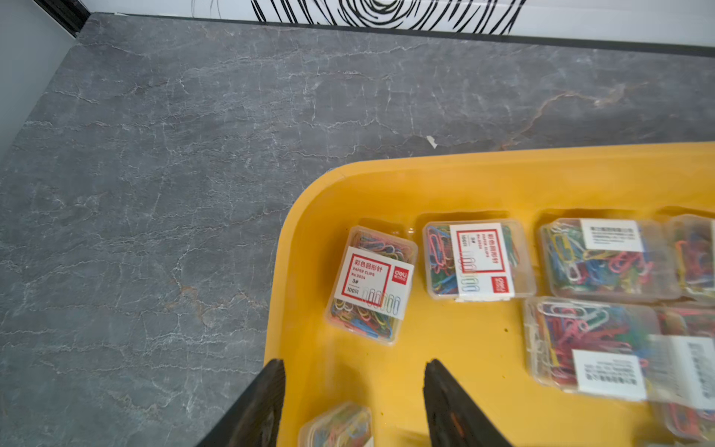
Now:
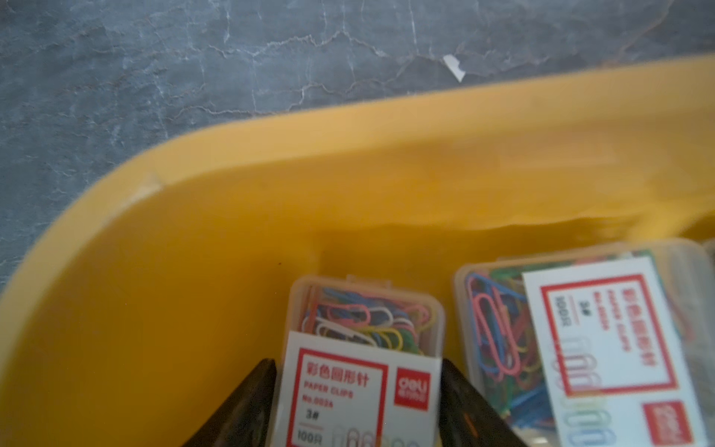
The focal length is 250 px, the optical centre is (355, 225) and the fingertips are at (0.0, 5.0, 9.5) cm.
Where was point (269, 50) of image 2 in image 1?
[336, 126]
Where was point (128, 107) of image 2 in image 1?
[256, 149]
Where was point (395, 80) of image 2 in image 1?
[402, 145]
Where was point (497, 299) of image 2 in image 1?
[439, 237]
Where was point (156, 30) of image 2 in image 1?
[273, 110]
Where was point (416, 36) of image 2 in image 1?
[413, 125]
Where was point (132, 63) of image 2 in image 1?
[259, 126]
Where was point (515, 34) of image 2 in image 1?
[462, 128]
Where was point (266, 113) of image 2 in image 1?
[334, 157]
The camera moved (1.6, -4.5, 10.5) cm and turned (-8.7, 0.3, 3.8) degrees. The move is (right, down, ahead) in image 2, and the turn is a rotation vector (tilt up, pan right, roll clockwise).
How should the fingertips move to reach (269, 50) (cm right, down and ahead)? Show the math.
Match in image 1: (336, 126)
Lens distortion: small
Without the rotation = (336, 126) rotated by (8.7, -0.3, -3.8) degrees = (325, 81)
Shift in x = 325 - 269 = 56 px
Pixels from centre = 325 - 355 = -30 px
Depth = (focal length · move right - pixels from centre · move ahead) / shift = (250 · 1.6 - (-30) · 10.5) / 56 = (400 - (-315)) / 56 = 715 / 56 = 12.8 cm
Right of the camera ≈ -4.4 cm
Down from the camera ≈ -8.4 cm
From the fingertips = (right, down, depth) - fingertips = (-4.4, -8.4, 12.8) - (0.0, 5.0, 9.5) = (-4.4, -13.4, 3.3) cm
Is that point where the fingertips would close? no
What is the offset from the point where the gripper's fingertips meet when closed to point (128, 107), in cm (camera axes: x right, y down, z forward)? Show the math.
Match in image 1: (256, 149)
Lens distortion: small
Without the rotation = (256, 149) rotated by (8.7, -0.3, -3.8) degrees = (242, 112)
Shift in x = 242 - 128 = 114 px
Pixels from centre = 242 - 355 = -113 px
Depth = (focal length · move right - pixels from centre · move ahead) / shift = (250 · 1.6 - (-113) · 10.5) / 114 = (400 - (-1186.5)) / 114 = 1586.5 / 114 = 13.9 cm
Right of the camera ≈ -12.6 cm
Down from the camera ≈ -6.2 cm
From the fingertips = (right, down, depth) - fingertips = (-12.6, -6.2, 13.9) - (0.0, 5.0, 9.5) = (-12.6, -11.2, 4.4) cm
Is that point where the fingertips would close? no
